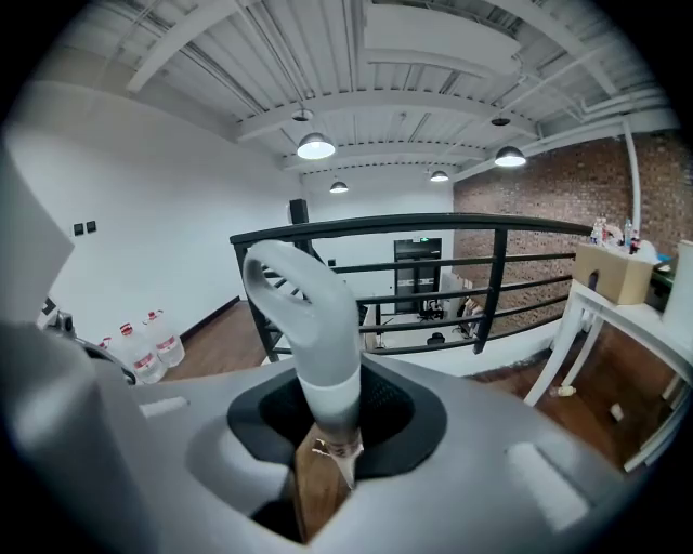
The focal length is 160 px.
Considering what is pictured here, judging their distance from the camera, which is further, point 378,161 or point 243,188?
point 378,161

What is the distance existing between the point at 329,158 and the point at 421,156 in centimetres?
300.0

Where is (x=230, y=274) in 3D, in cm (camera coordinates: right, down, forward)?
(-173.8, 2.1, 223.8)

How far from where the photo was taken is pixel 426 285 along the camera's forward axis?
6441 millimetres

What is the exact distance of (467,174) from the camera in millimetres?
4054

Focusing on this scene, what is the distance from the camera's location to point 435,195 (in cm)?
519.8

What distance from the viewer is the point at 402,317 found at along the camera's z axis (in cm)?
637.2

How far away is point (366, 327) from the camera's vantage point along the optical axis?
2.884ft

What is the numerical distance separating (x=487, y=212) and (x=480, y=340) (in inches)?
188.28

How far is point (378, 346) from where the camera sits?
4358mm

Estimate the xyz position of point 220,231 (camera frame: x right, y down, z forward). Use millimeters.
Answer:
(-1788, -615, 2029)

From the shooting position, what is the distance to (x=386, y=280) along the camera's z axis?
6347 mm

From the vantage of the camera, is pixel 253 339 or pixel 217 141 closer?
pixel 253 339

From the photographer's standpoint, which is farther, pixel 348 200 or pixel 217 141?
pixel 348 200

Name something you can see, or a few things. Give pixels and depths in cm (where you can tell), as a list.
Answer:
- black railing [493,287]: 72.9 cm
- bare ceiling [357,65]

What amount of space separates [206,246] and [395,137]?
441.7cm

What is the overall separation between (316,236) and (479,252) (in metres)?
5.607

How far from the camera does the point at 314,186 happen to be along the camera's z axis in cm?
547.3
